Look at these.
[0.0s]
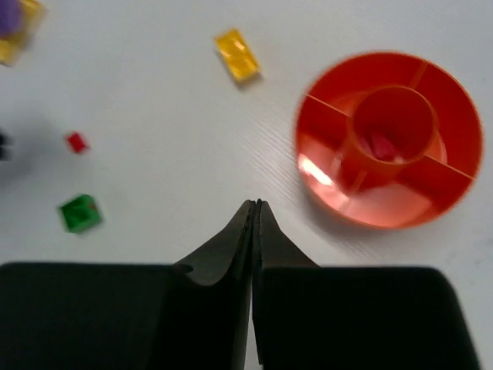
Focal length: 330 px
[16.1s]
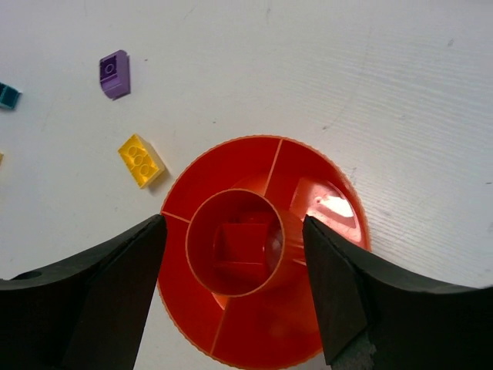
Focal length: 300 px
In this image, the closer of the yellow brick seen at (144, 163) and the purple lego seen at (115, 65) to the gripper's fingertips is the yellow brick.
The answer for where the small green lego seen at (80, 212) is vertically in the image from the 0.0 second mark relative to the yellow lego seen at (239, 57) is down.
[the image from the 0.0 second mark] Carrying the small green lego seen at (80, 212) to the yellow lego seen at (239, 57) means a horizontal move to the right in the frame.
